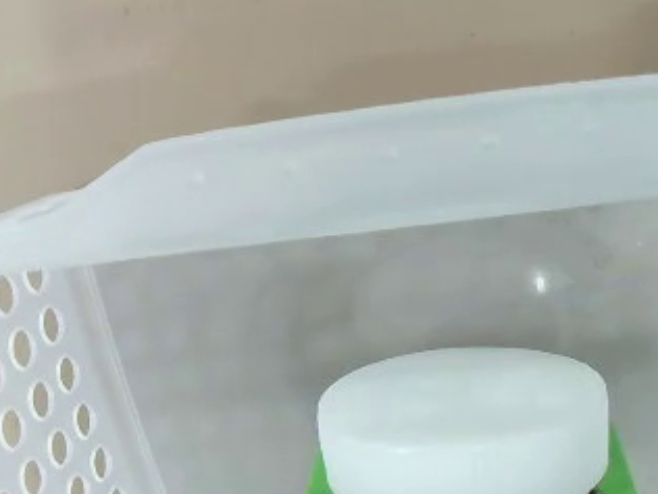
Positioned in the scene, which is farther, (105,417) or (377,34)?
(105,417)

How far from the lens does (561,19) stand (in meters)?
0.133

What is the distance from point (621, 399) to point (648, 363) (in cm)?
1.0

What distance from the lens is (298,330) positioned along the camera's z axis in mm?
159

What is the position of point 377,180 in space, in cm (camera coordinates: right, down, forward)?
(0.5, -0.6, 7.1)

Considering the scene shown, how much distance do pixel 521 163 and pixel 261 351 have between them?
0.340 feet

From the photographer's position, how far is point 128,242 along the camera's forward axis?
0.078 m

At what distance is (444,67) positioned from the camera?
0.140m

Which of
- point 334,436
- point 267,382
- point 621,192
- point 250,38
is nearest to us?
point 621,192

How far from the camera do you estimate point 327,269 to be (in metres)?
0.154

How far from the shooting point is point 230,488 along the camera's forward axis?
17.6 cm

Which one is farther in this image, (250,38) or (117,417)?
(117,417)

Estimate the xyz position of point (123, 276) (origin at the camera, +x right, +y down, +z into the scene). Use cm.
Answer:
(-4.5, 0.6, 16.1)

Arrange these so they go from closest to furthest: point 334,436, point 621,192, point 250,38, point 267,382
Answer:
point 621,192, point 334,436, point 250,38, point 267,382

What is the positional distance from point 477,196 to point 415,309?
8.3 centimetres

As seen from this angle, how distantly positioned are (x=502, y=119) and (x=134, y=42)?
103 millimetres

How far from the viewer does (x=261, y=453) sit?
0.171 metres

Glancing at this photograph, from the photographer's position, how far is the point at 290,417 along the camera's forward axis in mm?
167

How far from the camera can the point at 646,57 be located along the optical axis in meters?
0.132

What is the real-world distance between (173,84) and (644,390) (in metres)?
0.119

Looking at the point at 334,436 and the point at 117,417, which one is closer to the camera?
the point at 334,436

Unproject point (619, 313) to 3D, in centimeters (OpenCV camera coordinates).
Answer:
(5.9, 1.4, 14.7)
